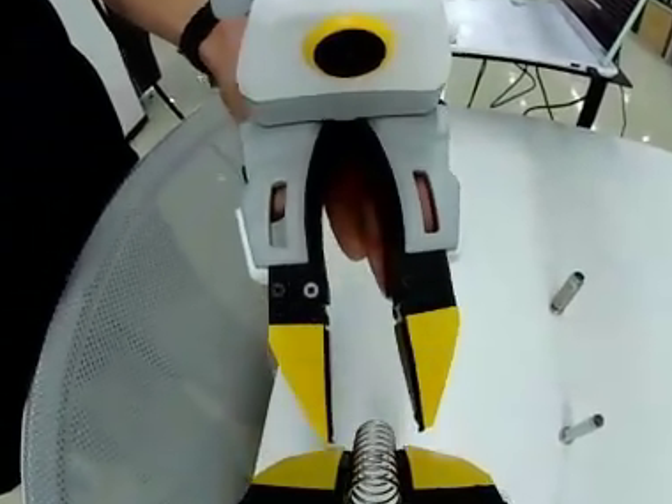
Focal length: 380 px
Give me the range from the camera to the small metal spring located at (374, 476). Answer: 10.1 cm
Answer this for the image: the point at (152, 181) closer to the camera than the point at (351, 252)? Reply YES or NO. Answer: NO
Can you tell me which is farther away, the point at (402, 151) or the point at (573, 144)? Answer: the point at (573, 144)
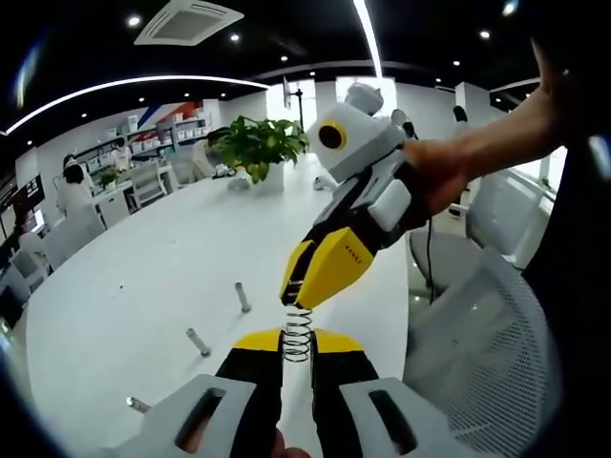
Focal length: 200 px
Give me the range from the camera to the point at (352, 253). Answer: 10.8 cm
Answer this for the image: the point at (133, 264) closer to the camera than the point at (151, 232)? Reply YES or NO. Answer: YES
Can you tell me which is farther away, the point at (204, 143) or the point at (147, 186)? Answer: the point at (147, 186)
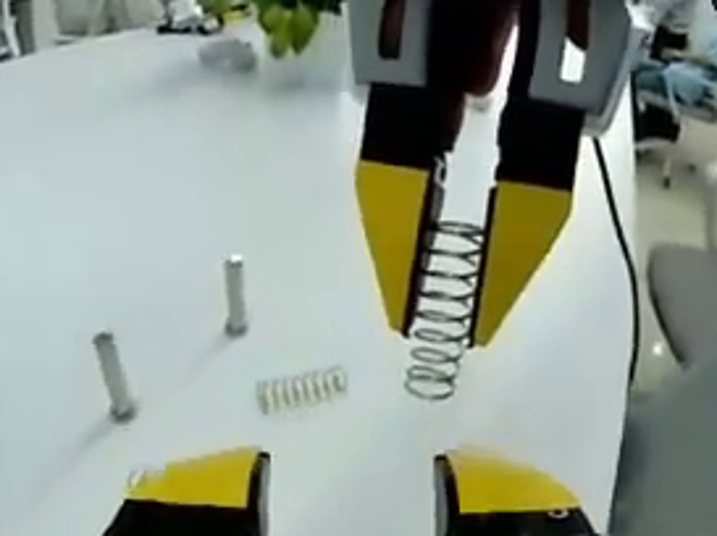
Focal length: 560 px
Give me the range from the camera to the loose spring located at (305, 390). Answer: 32.4 cm
Answer this for the image: the point at (345, 434) closer to the camera than the point at (282, 214)? Reply YES or NO. Answer: YES
Can you tell me which is farther away, the point at (534, 38) or the point at (615, 324)? Answer: the point at (615, 324)
